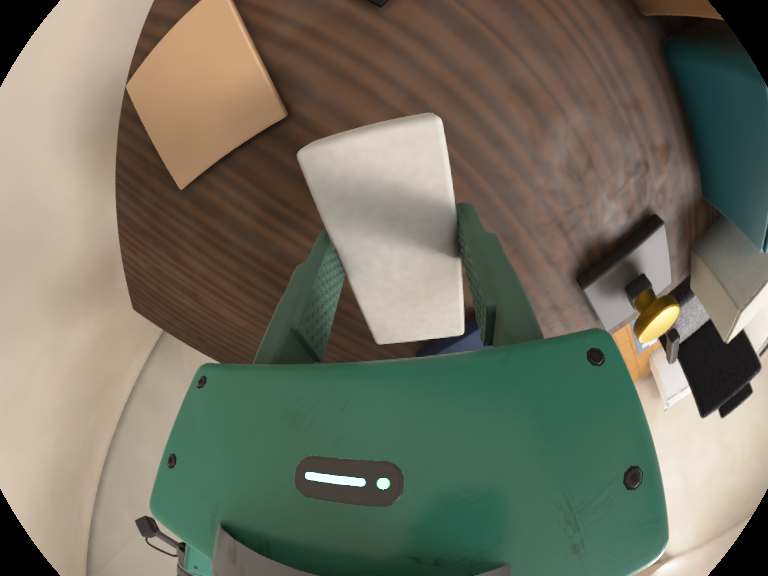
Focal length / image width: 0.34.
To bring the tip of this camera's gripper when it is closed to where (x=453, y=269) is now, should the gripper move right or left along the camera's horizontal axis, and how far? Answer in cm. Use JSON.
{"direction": "right", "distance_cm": 2.7}

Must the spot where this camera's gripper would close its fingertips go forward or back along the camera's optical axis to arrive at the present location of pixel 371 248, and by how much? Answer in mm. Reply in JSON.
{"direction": "back", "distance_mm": 20}

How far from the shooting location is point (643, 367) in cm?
193.1

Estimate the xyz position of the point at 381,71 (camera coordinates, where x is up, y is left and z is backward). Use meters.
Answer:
(0.156, 0.002, -0.143)

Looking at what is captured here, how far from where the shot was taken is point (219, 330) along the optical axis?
39.1cm

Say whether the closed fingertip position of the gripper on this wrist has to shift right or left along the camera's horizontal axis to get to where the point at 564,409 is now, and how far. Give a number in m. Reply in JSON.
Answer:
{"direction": "right", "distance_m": 0.022}

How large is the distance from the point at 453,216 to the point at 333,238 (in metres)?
0.06

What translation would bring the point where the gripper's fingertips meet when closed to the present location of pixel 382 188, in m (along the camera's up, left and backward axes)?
(0.006, 0.008, 0.040)

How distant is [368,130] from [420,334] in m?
0.12

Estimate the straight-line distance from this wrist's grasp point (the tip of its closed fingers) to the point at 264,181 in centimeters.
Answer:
14.9

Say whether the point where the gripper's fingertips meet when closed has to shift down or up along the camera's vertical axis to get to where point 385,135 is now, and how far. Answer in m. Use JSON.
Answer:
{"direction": "up", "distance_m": 0.022}

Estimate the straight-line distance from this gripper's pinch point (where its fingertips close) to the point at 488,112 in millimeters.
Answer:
123

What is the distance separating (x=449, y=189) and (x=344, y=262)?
61mm

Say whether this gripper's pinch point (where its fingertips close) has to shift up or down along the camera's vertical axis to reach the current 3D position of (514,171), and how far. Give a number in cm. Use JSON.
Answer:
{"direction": "up", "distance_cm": 6.4}

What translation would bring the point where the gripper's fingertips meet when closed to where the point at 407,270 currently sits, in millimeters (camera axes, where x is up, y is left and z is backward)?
(-26, -4, 12)

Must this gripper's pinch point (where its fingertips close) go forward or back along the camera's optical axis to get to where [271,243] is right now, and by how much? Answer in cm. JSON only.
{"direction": "forward", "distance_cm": 11.6}

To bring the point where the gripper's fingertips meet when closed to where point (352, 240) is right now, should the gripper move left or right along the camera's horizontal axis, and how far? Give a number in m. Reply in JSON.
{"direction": "left", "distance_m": 0.022}

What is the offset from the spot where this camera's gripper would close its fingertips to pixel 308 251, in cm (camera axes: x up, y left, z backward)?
(0.3, 8.6, -12.1)

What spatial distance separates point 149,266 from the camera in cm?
29.5

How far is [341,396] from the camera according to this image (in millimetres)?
47
